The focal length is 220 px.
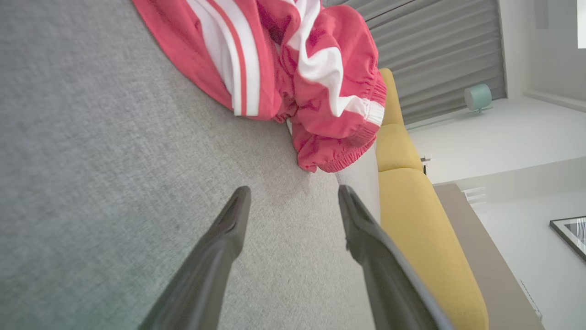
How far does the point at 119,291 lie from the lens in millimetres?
91

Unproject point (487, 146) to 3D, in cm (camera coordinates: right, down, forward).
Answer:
(181.6, -26.1, 202.9)

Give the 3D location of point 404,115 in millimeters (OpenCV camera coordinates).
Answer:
(1723, -910, 3415)

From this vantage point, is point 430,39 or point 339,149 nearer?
point 339,149

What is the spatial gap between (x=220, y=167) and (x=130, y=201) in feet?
0.192

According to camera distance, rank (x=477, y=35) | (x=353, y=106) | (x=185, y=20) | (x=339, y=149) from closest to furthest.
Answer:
(x=185, y=20) → (x=353, y=106) → (x=339, y=149) → (x=477, y=35)

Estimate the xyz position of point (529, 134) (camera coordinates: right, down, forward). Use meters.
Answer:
(2.163, -0.368, 1.937)

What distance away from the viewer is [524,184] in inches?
63.69

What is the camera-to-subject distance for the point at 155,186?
0.111 meters

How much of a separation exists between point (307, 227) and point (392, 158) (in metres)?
1.745

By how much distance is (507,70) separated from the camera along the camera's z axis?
9.019 ft

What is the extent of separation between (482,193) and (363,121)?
2.092 meters

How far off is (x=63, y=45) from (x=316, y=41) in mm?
147

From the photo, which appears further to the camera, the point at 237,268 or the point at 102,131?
the point at 237,268

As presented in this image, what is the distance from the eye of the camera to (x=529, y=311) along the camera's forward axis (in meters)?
0.836

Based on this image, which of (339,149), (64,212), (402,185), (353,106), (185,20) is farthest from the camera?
(402,185)

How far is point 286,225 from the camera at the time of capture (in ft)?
0.649

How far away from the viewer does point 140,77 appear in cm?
11.5

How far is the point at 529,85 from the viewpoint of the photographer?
2.747 metres

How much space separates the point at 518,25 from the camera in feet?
8.221

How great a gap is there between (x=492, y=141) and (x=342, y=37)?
104.35 inches

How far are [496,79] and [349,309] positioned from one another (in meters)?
4.008
